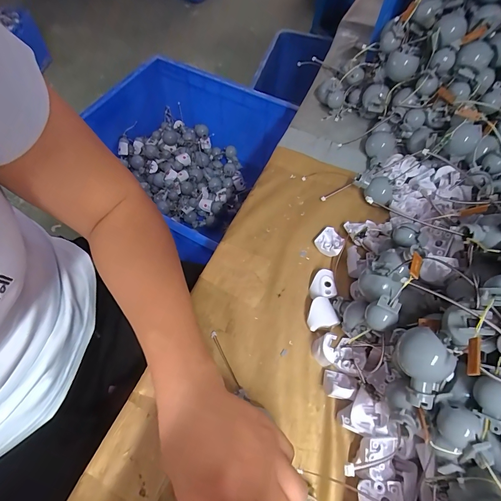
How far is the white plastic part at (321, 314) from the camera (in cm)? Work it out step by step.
Opposite edges: (315, 297), (329, 328)
Actual size ≈ 3.4 cm
Size in the image = √((329 - 315)² + (328 - 297)²) = 34 px
Focal length ≈ 320 px
Depth = focal length × actual size / size in the image = 320 × 3.4 / 34 = 32.0 cm
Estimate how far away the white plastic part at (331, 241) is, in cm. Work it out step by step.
Opposite edges: (320, 233), (340, 252)
Actual size ≈ 3.3 cm
Size in the image = √((340 - 320)² + (252 - 233)²) = 28 px
Depth = focal length × actual size / size in the image = 320 × 3.3 / 28 = 37.7 cm
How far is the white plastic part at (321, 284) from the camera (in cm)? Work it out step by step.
Opposite edges: (323, 268), (323, 296)
Actual size ≈ 3.1 cm
Size in the image = 296 - 268 = 28 px
Depth = focal length × actual size / size in the image = 320 × 3.1 / 28 = 35.4 cm
